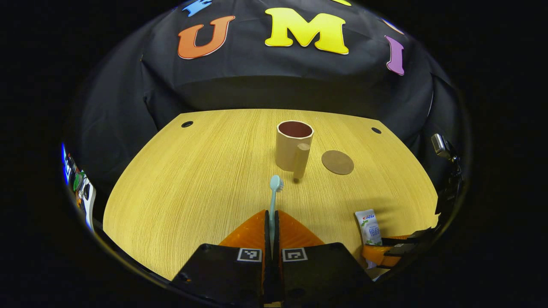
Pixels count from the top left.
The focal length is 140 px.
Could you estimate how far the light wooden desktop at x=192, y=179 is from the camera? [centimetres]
26.3
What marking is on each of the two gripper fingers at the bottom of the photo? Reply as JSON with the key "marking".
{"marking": "black and white square tag"}
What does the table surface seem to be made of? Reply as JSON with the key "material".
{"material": "wood"}
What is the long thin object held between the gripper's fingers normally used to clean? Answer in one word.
Teeth
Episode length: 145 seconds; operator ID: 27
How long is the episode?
145 seconds
